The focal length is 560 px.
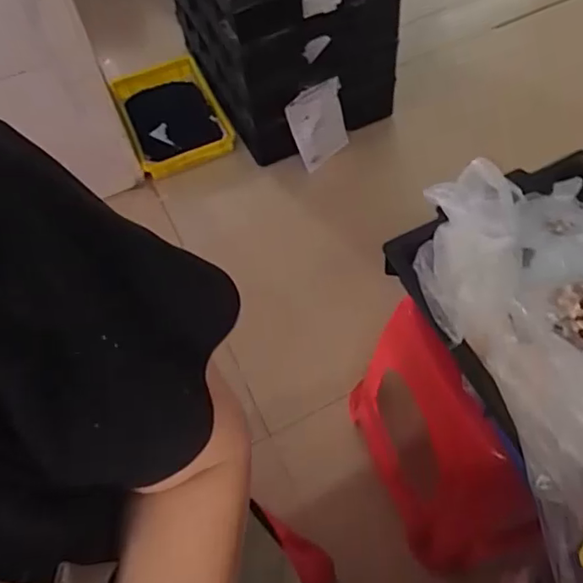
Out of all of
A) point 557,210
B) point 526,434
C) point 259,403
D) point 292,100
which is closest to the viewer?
point 526,434

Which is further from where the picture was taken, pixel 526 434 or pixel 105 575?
pixel 526 434

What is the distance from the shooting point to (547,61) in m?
1.346

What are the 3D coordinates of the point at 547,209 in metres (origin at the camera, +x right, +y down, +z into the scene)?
(0.287, -0.092, 0.613)

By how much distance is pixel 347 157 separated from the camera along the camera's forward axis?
1.499m

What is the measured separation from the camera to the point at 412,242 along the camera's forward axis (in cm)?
59.1

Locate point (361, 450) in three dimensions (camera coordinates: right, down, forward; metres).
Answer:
(0.131, 0.293, 1.057)

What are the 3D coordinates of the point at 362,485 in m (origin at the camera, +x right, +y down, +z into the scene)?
(0.127, 0.344, 1.021)

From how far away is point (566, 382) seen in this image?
473mm

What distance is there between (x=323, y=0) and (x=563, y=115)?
0.675m

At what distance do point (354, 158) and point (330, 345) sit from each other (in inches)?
23.88

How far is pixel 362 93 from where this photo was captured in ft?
4.436

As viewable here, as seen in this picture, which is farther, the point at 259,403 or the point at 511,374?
the point at 259,403

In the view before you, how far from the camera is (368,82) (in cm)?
132.6

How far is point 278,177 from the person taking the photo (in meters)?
1.477

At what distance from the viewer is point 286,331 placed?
3.799 ft

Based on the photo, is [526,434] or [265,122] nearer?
[526,434]

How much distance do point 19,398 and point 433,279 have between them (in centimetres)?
43.4

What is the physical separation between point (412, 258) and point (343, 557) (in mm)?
616

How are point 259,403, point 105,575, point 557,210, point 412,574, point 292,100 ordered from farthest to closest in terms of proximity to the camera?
point 292,100, point 259,403, point 412,574, point 557,210, point 105,575

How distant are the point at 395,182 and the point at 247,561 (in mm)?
1226

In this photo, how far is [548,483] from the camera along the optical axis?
449mm

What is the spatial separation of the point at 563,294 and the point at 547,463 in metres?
0.212
